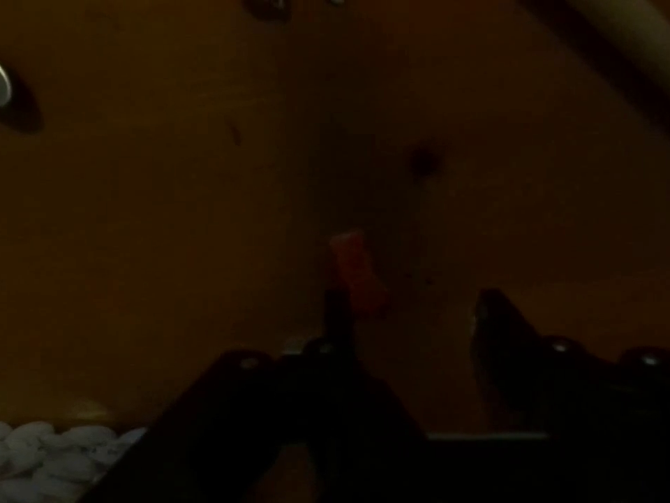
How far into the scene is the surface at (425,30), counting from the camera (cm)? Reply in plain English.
14.8 cm from the camera.

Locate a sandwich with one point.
I can't find the sandwich in this picture.

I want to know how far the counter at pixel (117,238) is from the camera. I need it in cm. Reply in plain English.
16.6 cm from the camera.

